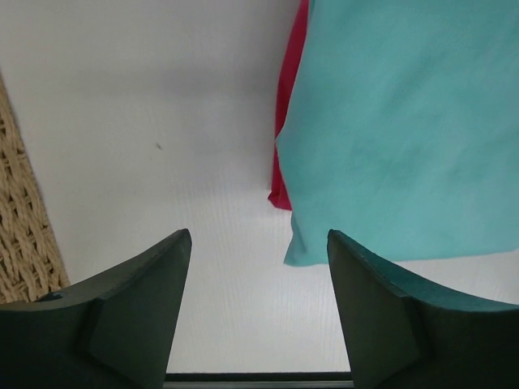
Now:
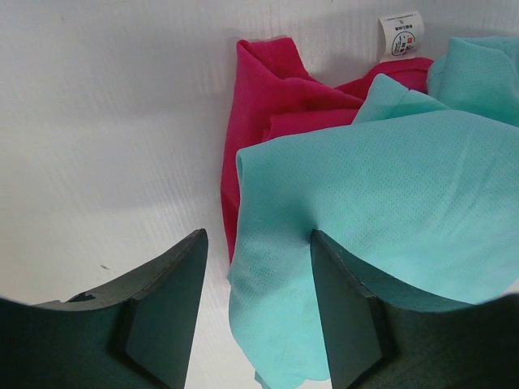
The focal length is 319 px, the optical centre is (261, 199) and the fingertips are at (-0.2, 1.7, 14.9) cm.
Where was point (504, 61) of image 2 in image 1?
out of view
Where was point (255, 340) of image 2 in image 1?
[302, 169]
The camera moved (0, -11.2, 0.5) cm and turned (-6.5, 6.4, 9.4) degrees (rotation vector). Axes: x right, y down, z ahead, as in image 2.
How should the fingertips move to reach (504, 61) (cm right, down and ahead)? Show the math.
Match in image 1: out of view, so can't triangulate
Depth ≈ 15.7 cm
Right of the camera ≈ 12.1 cm
Down from the camera ≈ -6.9 cm
From the fingertips = (right, down, depth) - fingertips = (12.1, -6.9, 15.7) - (-0.2, 1.7, 14.9) = (12.3, -8.6, 0.8) cm
Would closing now pinch that exact spot? no
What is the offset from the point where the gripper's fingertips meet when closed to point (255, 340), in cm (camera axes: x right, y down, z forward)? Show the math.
Match in image 1: (302, 169)
Lens distortion: small
Corrected for the turn = (302, 169) rotated by (6.5, -6.4, -9.4) degrees = (258, 129)
Parallax in y = 129 - 340 = -211 px
Pixels from centre = 129 - 199 = -70 px
Depth = (focal length × move down - pixels from centre × move ahead) / parallax = (319 × (-11.2) - (-70) × 0.5) / (-211) = (-3572.8 - (-35)) / (-211) = -3537.8 / (-211) = 16.8 cm
Right of the camera = (x - centre x) × depth / focal length = (255 - 261) × 16.8 / 319 = -0.3 cm
Down from the camera = (y - centre y) × depth / focal length = (340 - 199) × 16.8 / 319 = 7.4 cm
From the fingertips = (right, down, depth) - fingertips = (-0.3, 7.4, 16.8) - (-0.2, 1.7, 14.9) = (-0.1, 5.7, 1.9) cm
Would closing now pinch that exact spot? no
